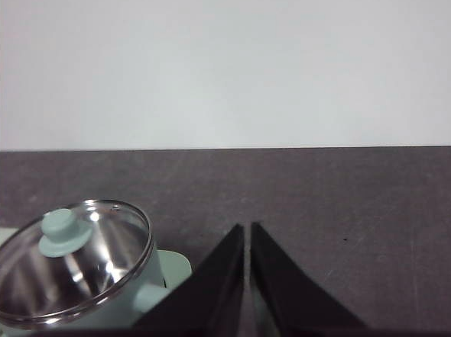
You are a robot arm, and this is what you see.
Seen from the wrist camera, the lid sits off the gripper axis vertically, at nineteen centimetres down.
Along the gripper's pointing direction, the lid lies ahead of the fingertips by twenty centimetres.
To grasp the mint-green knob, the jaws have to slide left.
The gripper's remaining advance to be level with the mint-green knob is seventeen centimetres.
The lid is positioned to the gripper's left.
